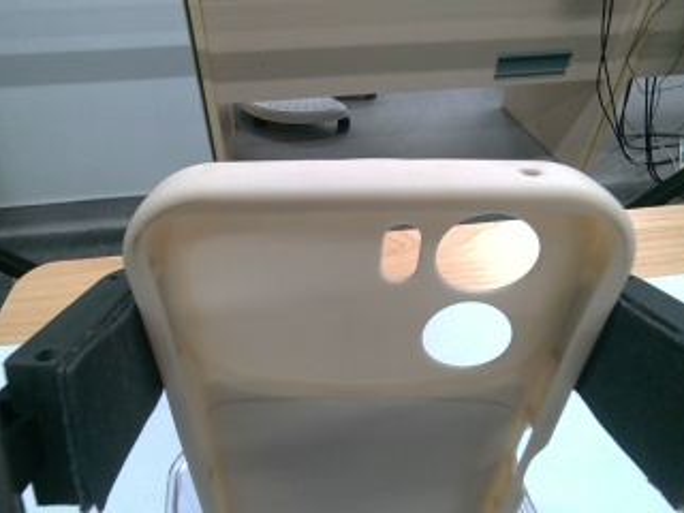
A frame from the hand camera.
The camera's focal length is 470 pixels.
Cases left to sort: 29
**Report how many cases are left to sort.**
There are 29 cases left to sort.

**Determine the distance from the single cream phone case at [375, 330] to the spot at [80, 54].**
1275 mm

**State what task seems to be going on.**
The gripper seems to be picking up or moving a phone case.

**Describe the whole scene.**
A cream phone case with camera cutouts is held upright between two dark gripper fingers. Below it are a white surface, a clear-edged object and a light wooden tabletop. Behind are pale panels, a grey floor and some dark hanging cables.

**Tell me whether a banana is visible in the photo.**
No, there isn't one.

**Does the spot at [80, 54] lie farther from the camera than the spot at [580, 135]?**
No

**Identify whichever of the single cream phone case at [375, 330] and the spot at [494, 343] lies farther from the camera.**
The spot at [494, 343]

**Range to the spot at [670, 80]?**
1422 mm

